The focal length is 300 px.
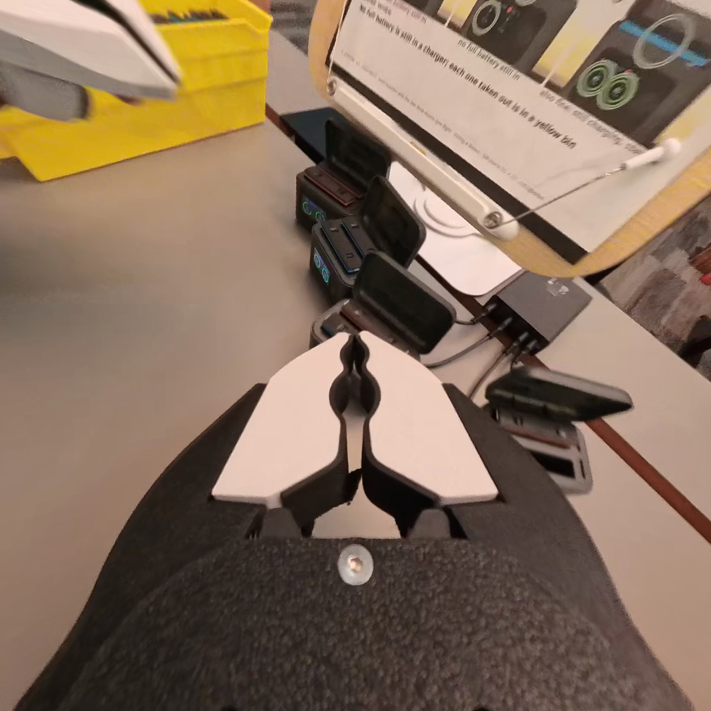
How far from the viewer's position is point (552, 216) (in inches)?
7.94

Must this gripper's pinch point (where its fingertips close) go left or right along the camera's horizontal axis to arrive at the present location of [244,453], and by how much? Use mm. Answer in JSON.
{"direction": "left", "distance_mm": 27}

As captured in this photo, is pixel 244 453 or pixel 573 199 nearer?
pixel 244 453

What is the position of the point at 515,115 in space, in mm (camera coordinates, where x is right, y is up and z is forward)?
(109, 162, 202)

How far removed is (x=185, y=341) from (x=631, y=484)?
38.9cm

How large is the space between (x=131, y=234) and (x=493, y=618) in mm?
364

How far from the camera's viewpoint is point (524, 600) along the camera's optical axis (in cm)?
4.5

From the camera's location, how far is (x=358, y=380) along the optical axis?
204 millimetres

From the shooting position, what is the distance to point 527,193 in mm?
207

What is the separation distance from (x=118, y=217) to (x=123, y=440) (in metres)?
0.22

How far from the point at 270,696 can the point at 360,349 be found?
93 millimetres

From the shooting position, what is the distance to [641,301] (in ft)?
5.05

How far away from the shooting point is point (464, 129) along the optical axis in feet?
0.72

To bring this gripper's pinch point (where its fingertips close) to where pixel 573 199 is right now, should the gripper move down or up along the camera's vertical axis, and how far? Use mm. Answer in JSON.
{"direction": "up", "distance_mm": 93}

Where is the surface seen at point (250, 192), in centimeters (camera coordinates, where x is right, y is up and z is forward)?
(-11.9, 18.5, 33.8)

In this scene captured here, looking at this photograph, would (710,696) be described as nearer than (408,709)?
No

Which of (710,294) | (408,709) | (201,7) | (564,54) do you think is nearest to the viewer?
(408,709)

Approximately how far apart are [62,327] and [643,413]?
0.51 metres

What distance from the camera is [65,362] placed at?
21.6 cm

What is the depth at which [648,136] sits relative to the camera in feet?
0.56

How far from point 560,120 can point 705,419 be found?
0.33 meters

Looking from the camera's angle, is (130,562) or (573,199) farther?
(573,199)

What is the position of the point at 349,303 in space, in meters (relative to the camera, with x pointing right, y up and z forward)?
(-0.004, 0.038, 0.219)

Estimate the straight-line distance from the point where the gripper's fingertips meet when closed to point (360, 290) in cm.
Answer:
9.6

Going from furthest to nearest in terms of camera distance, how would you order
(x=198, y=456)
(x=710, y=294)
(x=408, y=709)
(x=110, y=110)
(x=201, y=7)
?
(x=710, y=294) → (x=201, y=7) → (x=110, y=110) → (x=198, y=456) → (x=408, y=709)

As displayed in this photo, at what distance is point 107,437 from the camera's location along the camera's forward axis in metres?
0.20

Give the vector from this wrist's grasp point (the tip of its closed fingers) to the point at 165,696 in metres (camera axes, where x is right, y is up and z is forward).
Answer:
(-0.024, -0.051, -0.107)
